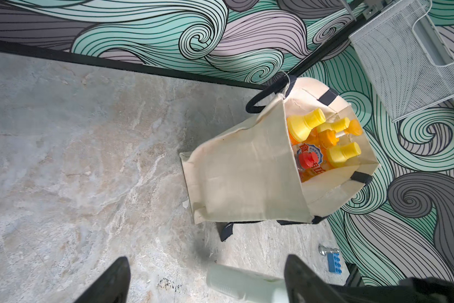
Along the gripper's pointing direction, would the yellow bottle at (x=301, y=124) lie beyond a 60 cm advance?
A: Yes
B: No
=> B: No
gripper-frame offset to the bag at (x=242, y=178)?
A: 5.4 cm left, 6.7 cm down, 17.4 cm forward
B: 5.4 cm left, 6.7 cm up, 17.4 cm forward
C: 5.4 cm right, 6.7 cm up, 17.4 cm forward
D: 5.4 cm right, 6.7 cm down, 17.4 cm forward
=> D: 5.4 cm right, 6.7 cm down, 17.4 cm forward
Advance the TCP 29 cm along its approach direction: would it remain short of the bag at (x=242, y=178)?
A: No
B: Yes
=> A: No
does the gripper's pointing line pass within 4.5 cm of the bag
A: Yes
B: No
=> B: No
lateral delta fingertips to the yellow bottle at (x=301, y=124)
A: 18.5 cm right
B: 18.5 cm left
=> A: 18.5 cm right
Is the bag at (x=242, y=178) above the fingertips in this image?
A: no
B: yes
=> B: yes
